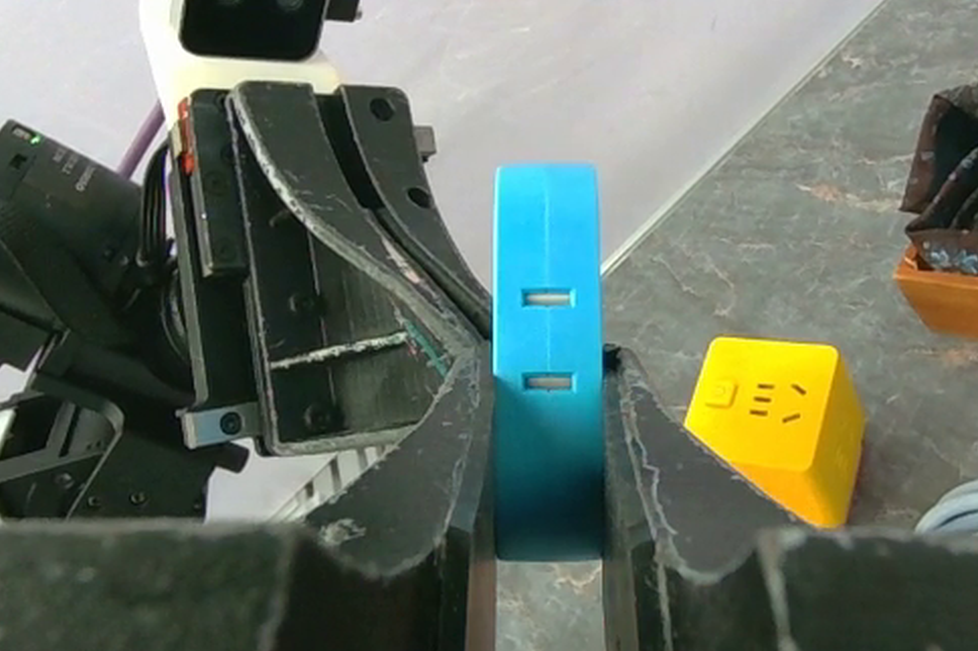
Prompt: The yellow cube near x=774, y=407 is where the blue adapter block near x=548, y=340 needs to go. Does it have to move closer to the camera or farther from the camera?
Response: Farther.

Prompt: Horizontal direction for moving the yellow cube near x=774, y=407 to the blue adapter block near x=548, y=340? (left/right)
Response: Left.

